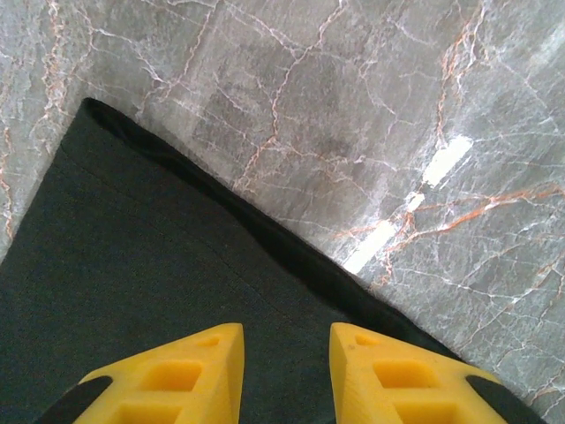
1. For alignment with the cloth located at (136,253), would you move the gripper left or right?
left
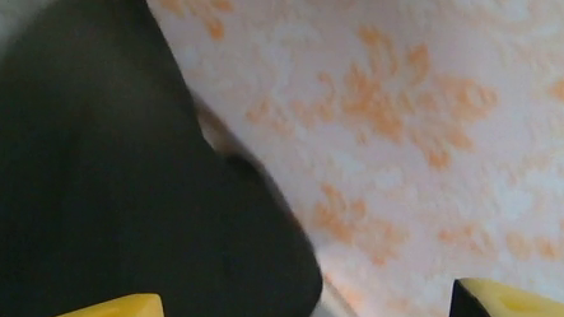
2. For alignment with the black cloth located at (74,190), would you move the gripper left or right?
left
